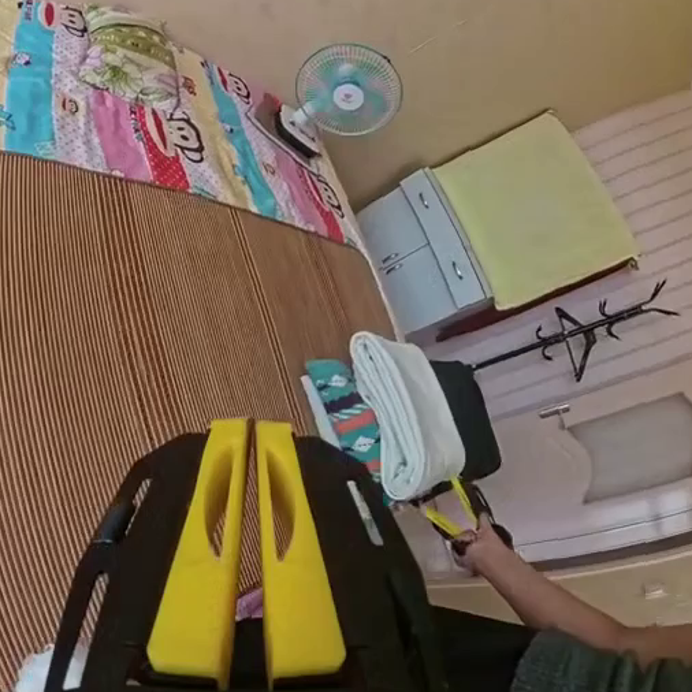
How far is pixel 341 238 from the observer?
132.4cm

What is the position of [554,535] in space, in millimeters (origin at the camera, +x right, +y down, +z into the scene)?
(1584, 1245, 2392)

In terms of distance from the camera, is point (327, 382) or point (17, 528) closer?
point (17, 528)

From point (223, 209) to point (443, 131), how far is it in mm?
1782

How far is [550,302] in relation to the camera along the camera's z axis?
2305mm

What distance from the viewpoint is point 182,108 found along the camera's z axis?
0.904 m

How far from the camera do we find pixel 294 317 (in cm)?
91.3

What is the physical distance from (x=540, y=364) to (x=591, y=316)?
45.0 centimetres

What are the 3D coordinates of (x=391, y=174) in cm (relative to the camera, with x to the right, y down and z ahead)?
(31.9, -108.2, 237.4)

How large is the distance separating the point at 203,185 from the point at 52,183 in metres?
0.381

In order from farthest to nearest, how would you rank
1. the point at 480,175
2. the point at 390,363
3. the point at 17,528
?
the point at 480,175 → the point at 390,363 → the point at 17,528

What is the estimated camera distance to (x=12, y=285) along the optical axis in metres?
0.388

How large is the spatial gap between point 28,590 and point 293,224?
1.059 metres

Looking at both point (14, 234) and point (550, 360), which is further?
point (550, 360)

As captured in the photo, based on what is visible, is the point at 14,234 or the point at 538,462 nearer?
the point at 14,234

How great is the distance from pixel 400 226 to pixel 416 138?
1.799ft

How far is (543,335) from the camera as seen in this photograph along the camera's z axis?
2.340 metres

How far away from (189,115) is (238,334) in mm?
683

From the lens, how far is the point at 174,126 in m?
0.847

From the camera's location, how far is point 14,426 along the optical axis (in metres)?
0.328

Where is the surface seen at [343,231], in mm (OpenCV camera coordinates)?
(3, -406, 1368)

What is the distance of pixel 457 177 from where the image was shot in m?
2.366

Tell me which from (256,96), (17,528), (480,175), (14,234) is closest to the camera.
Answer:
(17,528)
